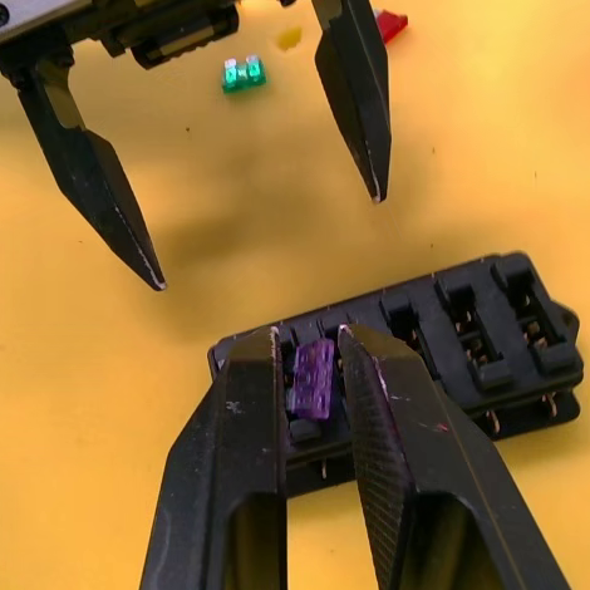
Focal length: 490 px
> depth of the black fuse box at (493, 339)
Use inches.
Somewhere near 4.6 inches.
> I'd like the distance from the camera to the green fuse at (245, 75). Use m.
The green fuse at (245, 75) sits about 0.199 metres away.
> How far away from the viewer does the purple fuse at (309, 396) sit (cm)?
Roughly 11.8 centimetres from the viewpoint.
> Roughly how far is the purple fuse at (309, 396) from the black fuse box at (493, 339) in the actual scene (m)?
Straight line: 0.046 metres.
